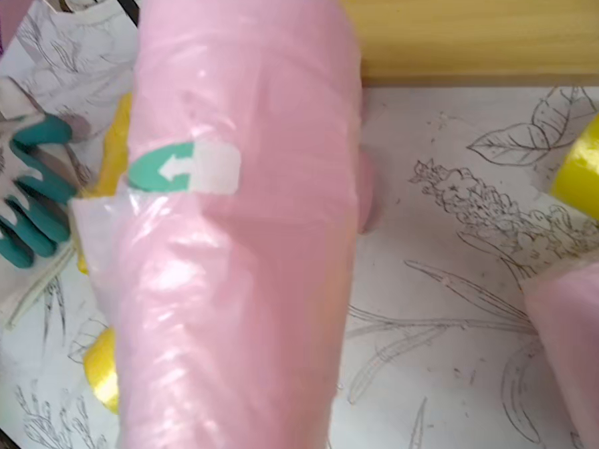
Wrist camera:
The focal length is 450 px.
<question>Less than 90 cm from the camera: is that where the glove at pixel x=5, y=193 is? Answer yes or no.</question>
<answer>Yes</answer>
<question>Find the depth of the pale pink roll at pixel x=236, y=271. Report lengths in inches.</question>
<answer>I'd estimate 2.9 in.</answer>
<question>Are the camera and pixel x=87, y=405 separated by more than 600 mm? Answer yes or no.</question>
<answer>No</answer>
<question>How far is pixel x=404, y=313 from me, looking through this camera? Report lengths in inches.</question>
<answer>10.6 in, roughly.</answer>
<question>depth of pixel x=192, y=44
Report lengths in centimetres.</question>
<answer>Roughly 9.0 cm.</answer>
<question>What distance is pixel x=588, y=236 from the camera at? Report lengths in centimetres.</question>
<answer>About 26.2 cm from the camera.</answer>
